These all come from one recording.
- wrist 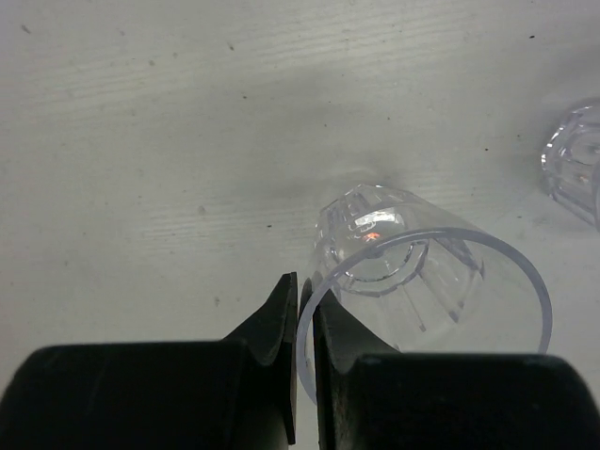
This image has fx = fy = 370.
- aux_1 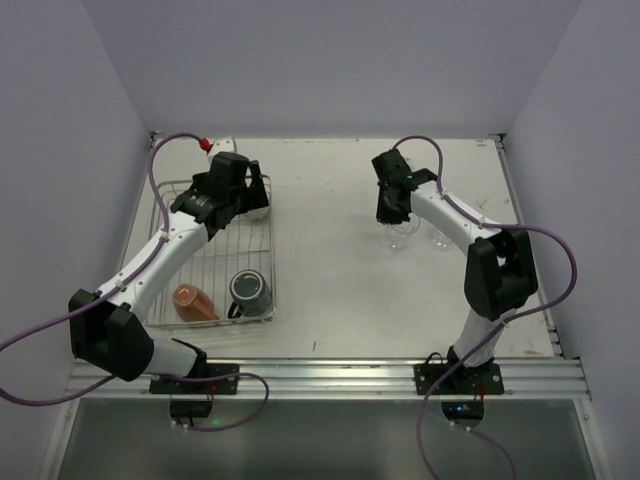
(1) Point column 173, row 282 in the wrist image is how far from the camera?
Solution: 246 mm
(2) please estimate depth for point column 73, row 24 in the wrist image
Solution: 195 mm
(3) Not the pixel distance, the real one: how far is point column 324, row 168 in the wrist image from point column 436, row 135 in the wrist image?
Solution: 66 mm
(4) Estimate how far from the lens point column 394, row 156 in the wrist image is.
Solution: 213 mm
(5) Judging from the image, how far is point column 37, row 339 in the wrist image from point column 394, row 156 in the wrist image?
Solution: 277 mm
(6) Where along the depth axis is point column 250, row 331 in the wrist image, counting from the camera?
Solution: 90 mm
